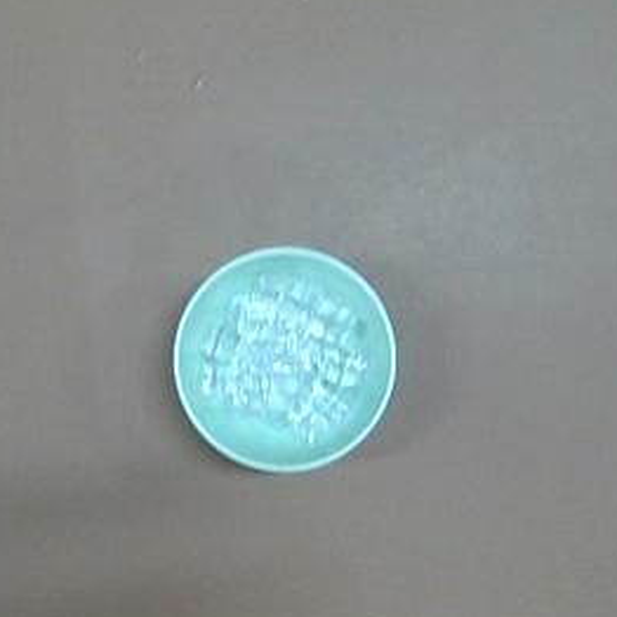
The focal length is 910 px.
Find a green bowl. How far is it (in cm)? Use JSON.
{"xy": [234, 429], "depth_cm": 58.0}
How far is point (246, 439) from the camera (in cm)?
57.9
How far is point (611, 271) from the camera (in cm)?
60.2
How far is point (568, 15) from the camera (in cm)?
58.3
